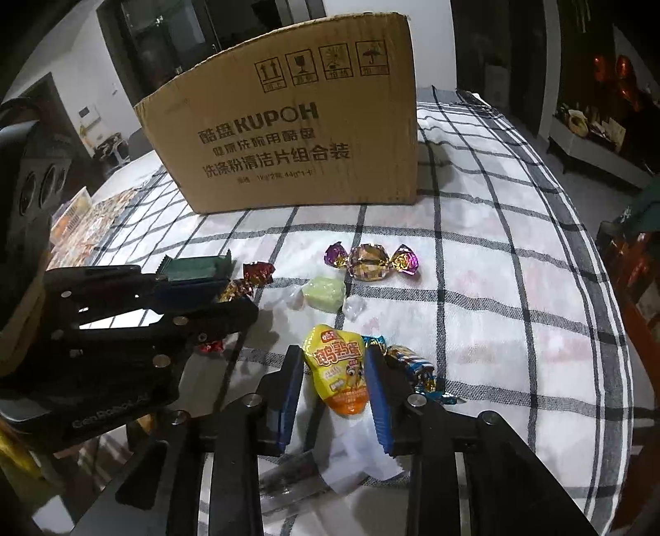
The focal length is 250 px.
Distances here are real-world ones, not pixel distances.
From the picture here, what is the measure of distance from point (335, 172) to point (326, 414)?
165mm

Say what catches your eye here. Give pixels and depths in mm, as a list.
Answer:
- blue-gold candy (412,363): 112 mm
- purple-gold candy (371,262): 151 mm
- pale green candy (324,292): 151 mm
- yellow snack packet (336,366): 115 mm

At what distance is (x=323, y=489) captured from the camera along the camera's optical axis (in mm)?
87

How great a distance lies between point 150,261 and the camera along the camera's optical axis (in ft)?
0.76

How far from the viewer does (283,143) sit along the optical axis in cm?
16.3

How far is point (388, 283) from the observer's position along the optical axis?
15.8 centimetres

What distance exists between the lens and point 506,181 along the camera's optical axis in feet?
0.64

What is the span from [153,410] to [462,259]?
0.613ft

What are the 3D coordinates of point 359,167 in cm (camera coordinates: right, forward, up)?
(1.9, 17.3, 8.6)

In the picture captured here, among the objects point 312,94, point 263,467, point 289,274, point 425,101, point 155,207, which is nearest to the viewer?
point 263,467

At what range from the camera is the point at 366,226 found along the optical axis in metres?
0.19

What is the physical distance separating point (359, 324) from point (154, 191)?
1.476 feet

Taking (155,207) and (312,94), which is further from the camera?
(155,207)

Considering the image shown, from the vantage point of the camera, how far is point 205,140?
16.5cm

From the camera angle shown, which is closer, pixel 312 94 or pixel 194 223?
pixel 312 94

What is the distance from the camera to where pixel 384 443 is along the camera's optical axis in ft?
0.22

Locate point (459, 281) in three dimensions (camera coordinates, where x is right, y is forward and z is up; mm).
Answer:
(80, 148, 1)

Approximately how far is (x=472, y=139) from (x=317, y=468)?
14.40 inches
